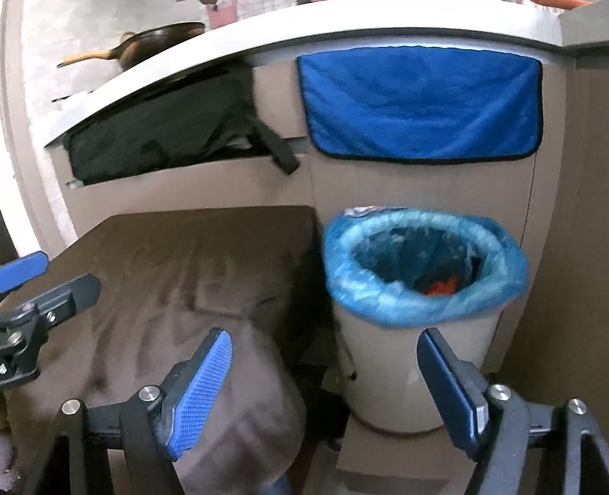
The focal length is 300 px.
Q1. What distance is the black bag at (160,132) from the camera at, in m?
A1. 0.508 meters

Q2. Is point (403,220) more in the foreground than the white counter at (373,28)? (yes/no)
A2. no

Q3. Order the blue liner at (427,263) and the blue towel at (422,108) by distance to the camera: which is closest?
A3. the blue towel

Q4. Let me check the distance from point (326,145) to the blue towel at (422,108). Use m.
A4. 0.153 meters

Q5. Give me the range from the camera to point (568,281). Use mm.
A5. 301 millimeters

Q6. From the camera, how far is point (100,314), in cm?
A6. 31.9 centimeters

